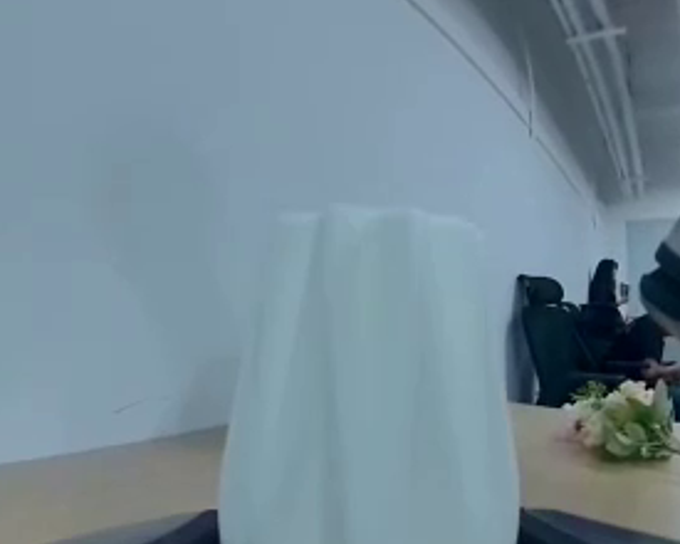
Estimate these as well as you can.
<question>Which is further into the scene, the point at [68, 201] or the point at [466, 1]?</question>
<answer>Of the point at [68, 201] and the point at [466, 1], the one with the larger depth is the point at [466, 1].</answer>
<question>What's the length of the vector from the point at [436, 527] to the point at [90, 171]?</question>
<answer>From the point at [436, 527] to the point at [90, 171] it is 25.6 inches.</answer>
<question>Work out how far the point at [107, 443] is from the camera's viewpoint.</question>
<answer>In this image, the depth of the point at [107, 443] is roughly 19.3 inches.</answer>
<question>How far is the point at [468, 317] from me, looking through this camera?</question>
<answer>Looking through the camera, the point at [468, 317] is about 2.9 inches away.</answer>
